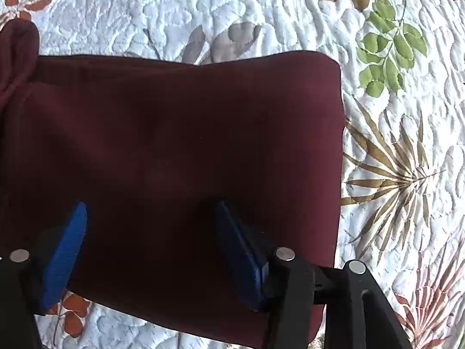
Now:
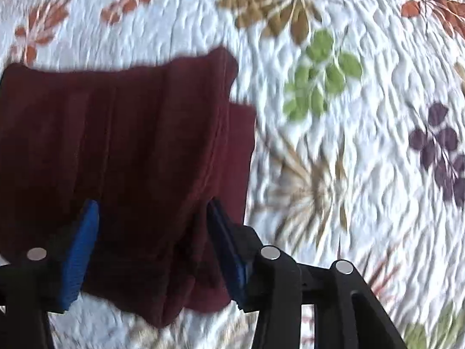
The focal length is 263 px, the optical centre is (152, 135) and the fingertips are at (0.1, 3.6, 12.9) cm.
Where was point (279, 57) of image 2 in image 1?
[343, 21]
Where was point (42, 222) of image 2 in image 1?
[44, 219]
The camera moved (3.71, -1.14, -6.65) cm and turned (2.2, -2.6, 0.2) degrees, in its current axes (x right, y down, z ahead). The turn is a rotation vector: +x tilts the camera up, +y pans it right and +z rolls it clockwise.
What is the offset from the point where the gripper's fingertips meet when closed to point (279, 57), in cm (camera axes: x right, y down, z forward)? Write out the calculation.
Match in image 1: (343, 21)
Lens distortion: too large to triangulate
Depth ≈ 20.5 cm
Right of the camera ≈ 11.2 cm
Down from the camera ≈ -6.9 cm
Offset = (right, down, depth) - fingertips = (11.2, -6.9, 20.5) - (0.1, 3.6, 12.9) = (11.1, -10.5, 7.6) cm
Would the fingertips close on that exact spot? no
